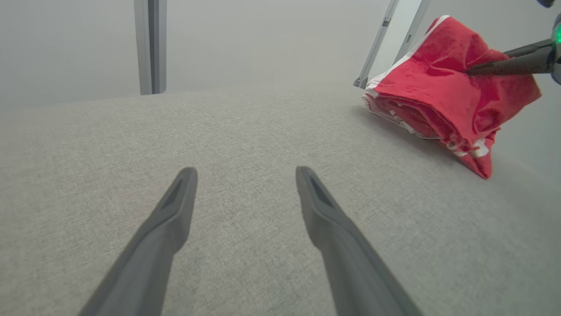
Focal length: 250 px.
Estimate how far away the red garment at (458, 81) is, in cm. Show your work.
Physical size ≈ 13.4 cm
Edges: (423, 137), (484, 41)
Size in the image = √((484 - 423)² + (137 - 41)²) = 114 px
Distance from the camera = focal length · physical size / size in the image = 250 · 13.4 / 114 = 29.4 cm
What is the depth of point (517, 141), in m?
0.733
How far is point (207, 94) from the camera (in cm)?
35.9
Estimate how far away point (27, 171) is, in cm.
16.5
